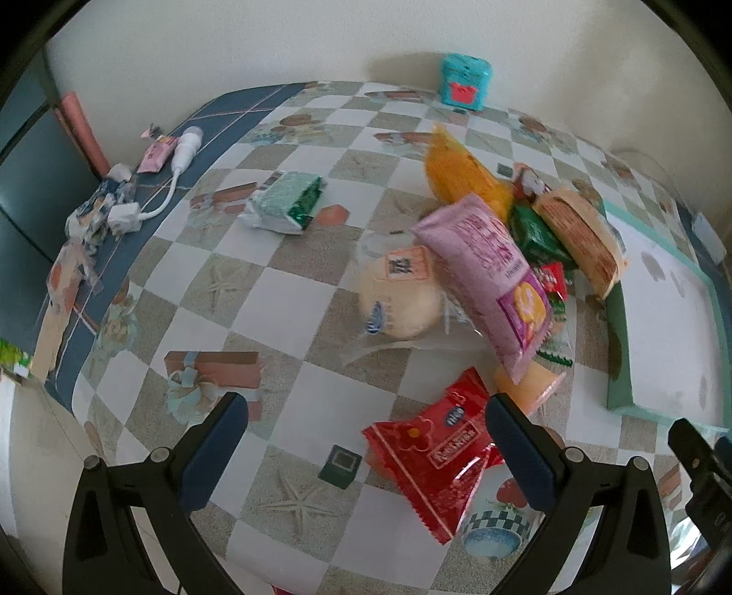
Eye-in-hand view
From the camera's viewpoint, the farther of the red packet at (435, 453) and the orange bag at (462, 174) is the orange bag.
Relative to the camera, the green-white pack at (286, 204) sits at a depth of 220 mm.
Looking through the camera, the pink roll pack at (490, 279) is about 137 mm away.
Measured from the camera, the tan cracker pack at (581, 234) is 167 mm away.
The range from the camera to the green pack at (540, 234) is 186 mm.
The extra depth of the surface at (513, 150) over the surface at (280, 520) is 155 mm.
